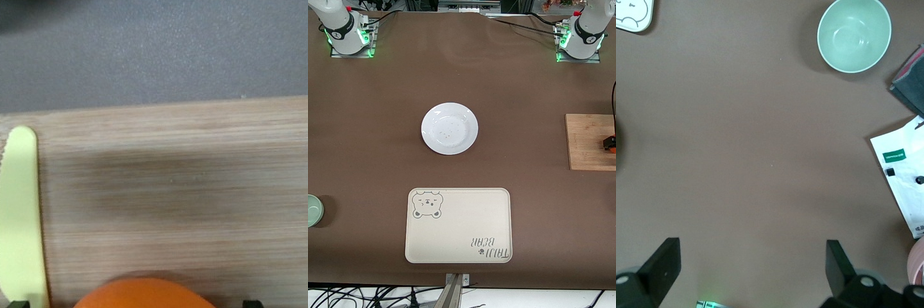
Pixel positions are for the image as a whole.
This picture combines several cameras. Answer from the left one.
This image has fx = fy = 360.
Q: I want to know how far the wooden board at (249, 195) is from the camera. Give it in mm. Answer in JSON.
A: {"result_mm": 144}
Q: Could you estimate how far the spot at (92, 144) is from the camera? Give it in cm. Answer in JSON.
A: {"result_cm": 14.6}
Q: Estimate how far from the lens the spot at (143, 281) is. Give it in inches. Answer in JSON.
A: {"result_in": 5.4}
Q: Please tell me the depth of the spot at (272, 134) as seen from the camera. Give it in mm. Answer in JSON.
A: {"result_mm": 141}
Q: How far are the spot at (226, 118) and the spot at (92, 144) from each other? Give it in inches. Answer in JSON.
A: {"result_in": 2.1}
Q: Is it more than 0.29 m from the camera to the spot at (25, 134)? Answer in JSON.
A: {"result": false}
